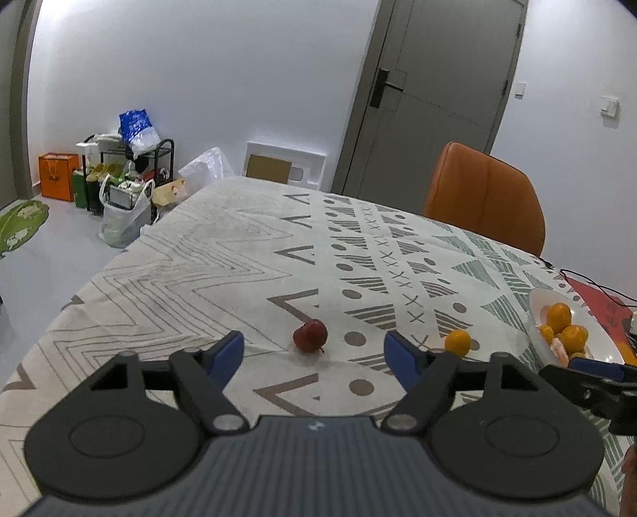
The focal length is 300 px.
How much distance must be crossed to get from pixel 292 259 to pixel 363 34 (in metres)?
1.54

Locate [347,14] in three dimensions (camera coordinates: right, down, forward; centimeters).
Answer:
(16.8, -133.0, 113.6)

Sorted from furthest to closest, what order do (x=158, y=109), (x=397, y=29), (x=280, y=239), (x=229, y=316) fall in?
(x=158, y=109)
(x=397, y=29)
(x=280, y=239)
(x=229, y=316)

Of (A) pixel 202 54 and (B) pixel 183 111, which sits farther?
(B) pixel 183 111

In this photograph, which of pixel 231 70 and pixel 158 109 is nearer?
pixel 231 70

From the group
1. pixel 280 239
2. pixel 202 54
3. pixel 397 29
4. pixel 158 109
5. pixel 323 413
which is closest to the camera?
pixel 323 413

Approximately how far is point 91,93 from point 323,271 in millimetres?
2159

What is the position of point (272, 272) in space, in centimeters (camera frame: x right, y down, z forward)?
(-4.0, 0.7, 27.5)

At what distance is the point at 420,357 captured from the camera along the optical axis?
0.11 m

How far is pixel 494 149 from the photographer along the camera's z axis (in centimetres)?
145.4

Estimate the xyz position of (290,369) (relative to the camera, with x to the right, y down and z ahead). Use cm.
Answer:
(-1.7, 7.1, 19.3)

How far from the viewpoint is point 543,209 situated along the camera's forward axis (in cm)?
103.9

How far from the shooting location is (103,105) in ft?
4.45

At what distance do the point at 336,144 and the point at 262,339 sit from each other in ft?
5.04

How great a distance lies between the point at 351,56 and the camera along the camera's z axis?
1.28 metres

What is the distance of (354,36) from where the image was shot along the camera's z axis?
1212 mm

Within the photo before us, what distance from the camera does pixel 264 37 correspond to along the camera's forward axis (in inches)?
48.13

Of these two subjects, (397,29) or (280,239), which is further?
(397,29)

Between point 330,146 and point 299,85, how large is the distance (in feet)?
1.28

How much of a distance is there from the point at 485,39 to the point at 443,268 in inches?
68.21

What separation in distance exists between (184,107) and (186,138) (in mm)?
200

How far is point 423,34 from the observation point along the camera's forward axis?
1.17 metres

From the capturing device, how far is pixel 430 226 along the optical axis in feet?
1.57
